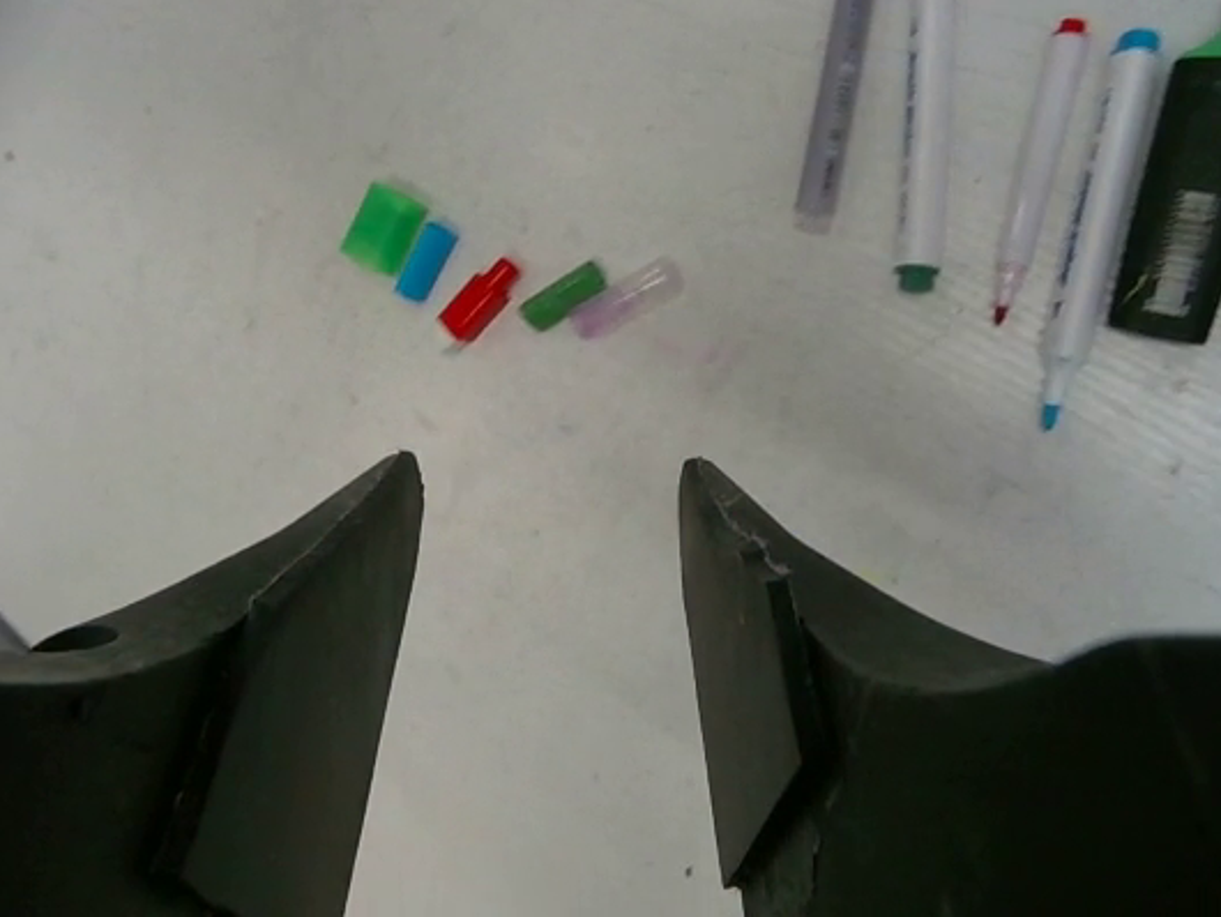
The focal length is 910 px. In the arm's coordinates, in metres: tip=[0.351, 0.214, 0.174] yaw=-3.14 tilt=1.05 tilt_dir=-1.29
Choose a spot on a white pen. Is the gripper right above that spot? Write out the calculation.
White pen: at (1063, 63)
Spot straight below the gripper: (778, 475)
Offset right in the image ≈ 0.087 m
Offset up in the image ≈ 0.118 m
Image right, in the arm's axes = (cos(yaw), sin(yaw)) = (cos(-3.14), sin(-3.14)) = (-1.000, -0.002)
Image up, in the arm's axes = (-sin(yaw), cos(yaw)) = (0.002, -1.000)
Move = offset right · image right + offset up · image up = 0.087 · (-1.000, -0.002) + 0.118 · (0.002, -1.000) = (-0.087, -0.118) m
Goal = tip + move = (0.351, 0.214) + (-0.087, -0.118) = (0.264, 0.096) m
Distance to move = √((-0.087)² + (-0.118)²) = 0.147 m
Lined up (within 0.02 m)? 0.147 ≥ 0.02, so no
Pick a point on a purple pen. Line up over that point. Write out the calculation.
Purple pen: at (823, 169)
Spot straight below the gripper: (778, 475)
Offset right in the image ≈ 0.019 m
Offset up in the image ≈ 0.095 m
Image right, in the arm's axes = (cos(yaw), sin(yaw)) = (cos(-3.14), sin(-3.14)) = (-1.000, -0.002)
Image up, in the arm's axes = (-sin(yaw), cos(yaw)) = (0.002, -1.000)
Move = offset right · image right + offset up · image up = 0.019 · (-1.000, -0.002) + 0.095 · (0.002, -1.000) = (-0.019, -0.095) m
Goal = tip + move = (0.351, 0.214) + (-0.019, -0.095) = (0.332, 0.119) m
Distance to move = √((-0.019)² + (-0.095)²) = 0.097 m
Lined up before moving (within 0.02 m)? 0.097 ≥ 0.02, so no
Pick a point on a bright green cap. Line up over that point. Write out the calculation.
Bright green cap: at (388, 220)
Spot straight below the gripper: (778, 475)
Offset right in the image ≈ -0.146 m
Offset up in the image ≈ 0.096 m
Image right, in the arm's axes = (cos(yaw), sin(yaw)) = (cos(-3.14), sin(-3.14)) = (-1.000, -0.002)
Image up, in the arm's axes = (-sin(yaw), cos(yaw)) = (0.002, -1.000)
Move = offset right · image right + offset up · image up = -0.146 · (-1.000, -0.002) + 0.096 · (0.002, -1.000) = (0.146, -0.096) m
Goal = tip + move = (0.351, 0.214) + (0.146, -0.096) = (0.497, 0.118) m
Distance to move = √(0.146² + (-0.096)²) = 0.175 m
Lined up before moving (within 0.02 m)? 0.175 ≥ 0.02, so no
